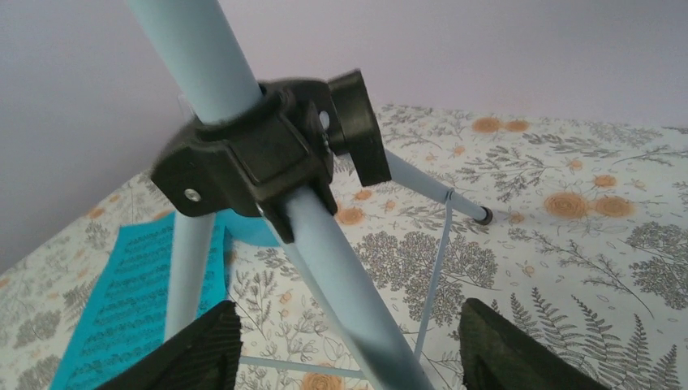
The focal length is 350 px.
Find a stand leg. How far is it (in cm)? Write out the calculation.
Position in the image: (321, 253)
Edges: (326, 314), (373, 284)
Apparent size = sqrt((373 - 326)^2 + (314 - 284)^2) = 56 px
Real size ≈ 1.5 cm
Depth = focal length * real size / apparent size = 350 * 1.5 / 56 = 9.4 cm
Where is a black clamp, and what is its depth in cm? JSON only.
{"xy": [233, 164], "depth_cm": 8.7}
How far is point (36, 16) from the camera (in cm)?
58.4
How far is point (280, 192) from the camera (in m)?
0.08
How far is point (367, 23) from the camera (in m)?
0.54
